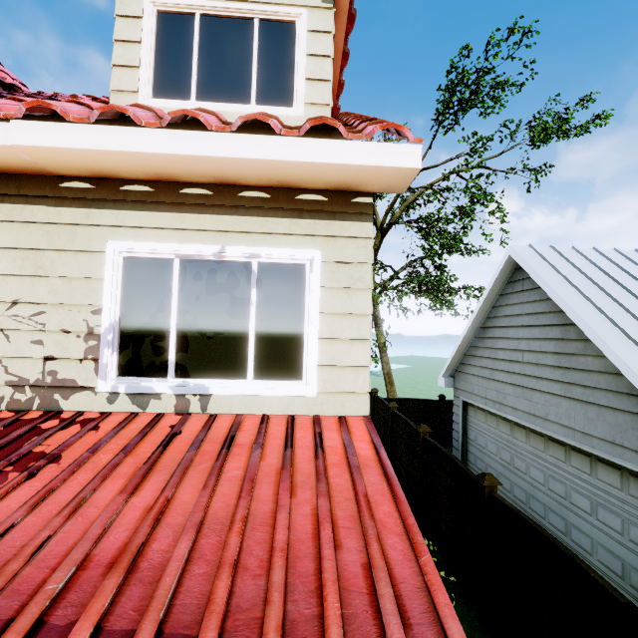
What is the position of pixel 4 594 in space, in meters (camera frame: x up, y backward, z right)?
(-1.15, -1.33, -1.31)

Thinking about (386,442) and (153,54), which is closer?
(153,54)

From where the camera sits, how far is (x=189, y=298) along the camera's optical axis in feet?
10.0

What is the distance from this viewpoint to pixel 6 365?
2898 mm

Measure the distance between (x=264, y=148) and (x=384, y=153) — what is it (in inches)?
38.9

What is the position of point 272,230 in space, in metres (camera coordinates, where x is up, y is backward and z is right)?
(0.85, -3.07, -0.45)

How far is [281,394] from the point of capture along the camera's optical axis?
9.85ft

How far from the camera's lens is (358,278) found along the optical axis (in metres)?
3.10

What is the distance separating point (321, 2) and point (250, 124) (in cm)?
145

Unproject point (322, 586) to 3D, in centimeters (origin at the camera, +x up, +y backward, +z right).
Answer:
(-118, -140, 2)

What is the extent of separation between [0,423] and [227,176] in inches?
111

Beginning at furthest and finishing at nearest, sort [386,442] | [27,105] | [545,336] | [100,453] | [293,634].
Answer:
1. [386,442]
2. [545,336]
3. [27,105]
4. [100,453]
5. [293,634]

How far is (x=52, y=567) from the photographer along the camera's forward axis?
145cm

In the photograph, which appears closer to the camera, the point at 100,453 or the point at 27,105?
the point at 100,453

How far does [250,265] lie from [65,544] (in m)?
2.31

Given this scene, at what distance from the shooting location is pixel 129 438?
251 cm

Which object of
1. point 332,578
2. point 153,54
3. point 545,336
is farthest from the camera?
point 545,336

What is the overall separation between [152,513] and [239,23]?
429 cm

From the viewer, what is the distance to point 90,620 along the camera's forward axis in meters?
1.22

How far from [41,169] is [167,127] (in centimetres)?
119

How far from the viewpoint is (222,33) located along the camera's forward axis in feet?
10.5

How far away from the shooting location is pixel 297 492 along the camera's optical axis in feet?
6.52

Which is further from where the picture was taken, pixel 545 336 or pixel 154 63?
pixel 545 336
